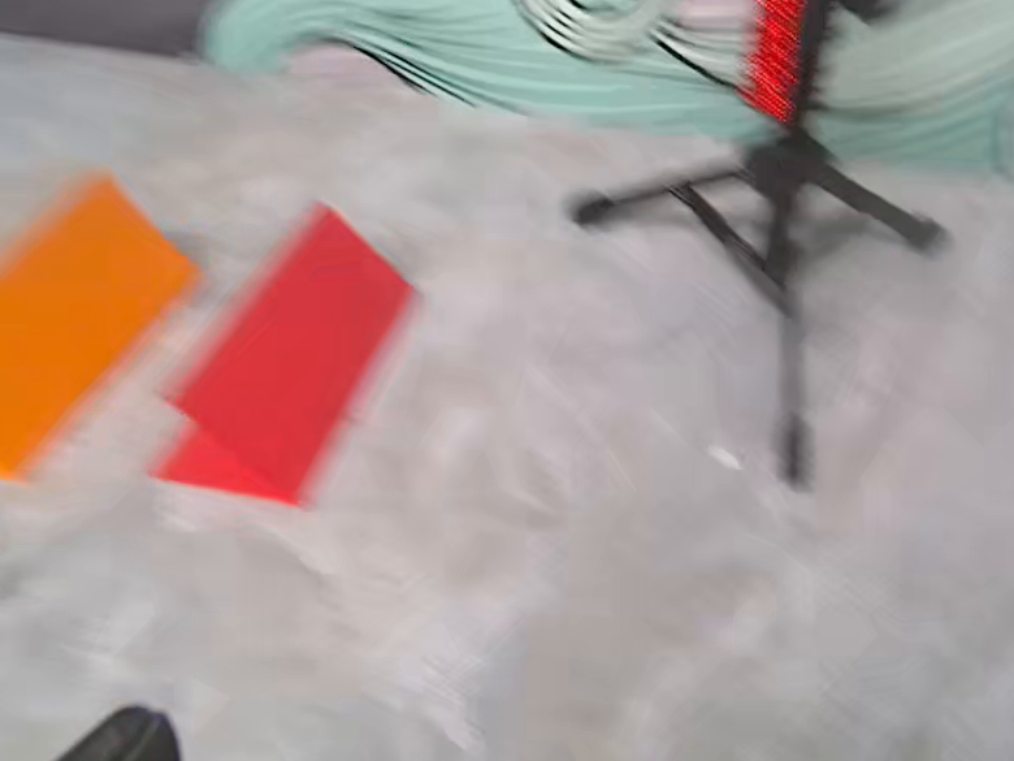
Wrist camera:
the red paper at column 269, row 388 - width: 5.9 centimetres.
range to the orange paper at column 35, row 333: 35.2 centimetres.
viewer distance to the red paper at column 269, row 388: 35.3 centimetres.
